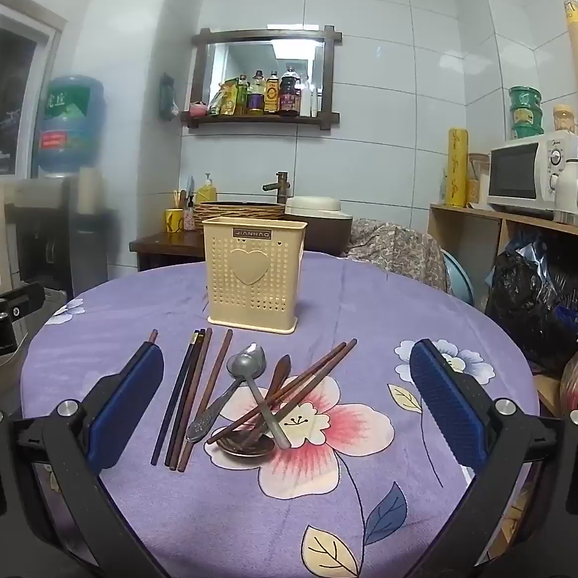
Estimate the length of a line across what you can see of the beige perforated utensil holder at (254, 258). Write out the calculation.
Physical size ≈ 13.1 cm
Opposite edges: (207, 271), (298, 278)
Size in the image = √((298 − 207)² + (278 − 271)²) = 91 px
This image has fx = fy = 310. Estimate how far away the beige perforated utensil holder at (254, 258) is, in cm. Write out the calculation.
Depth = focal length × physical size / size in the image = 310 × 13.1 / 91 = 44.6 cm
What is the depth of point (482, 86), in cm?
106.9
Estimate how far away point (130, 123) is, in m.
1.033
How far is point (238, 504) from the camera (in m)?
0.157
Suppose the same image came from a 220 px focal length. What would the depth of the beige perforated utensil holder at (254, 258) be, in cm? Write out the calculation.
Depth = focal length × physical size / size in the image = 220 × 13.1 / 91 = 31.7 cm
